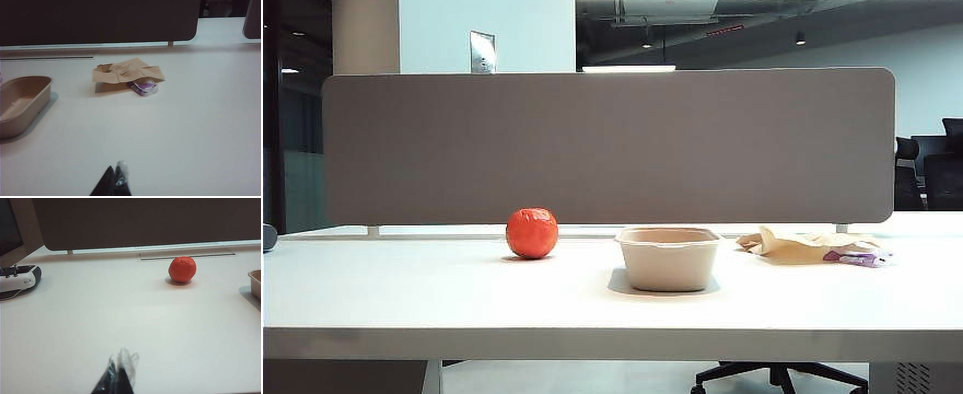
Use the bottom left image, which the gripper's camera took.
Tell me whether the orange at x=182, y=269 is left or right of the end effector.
right
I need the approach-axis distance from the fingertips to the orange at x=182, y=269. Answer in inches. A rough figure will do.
16
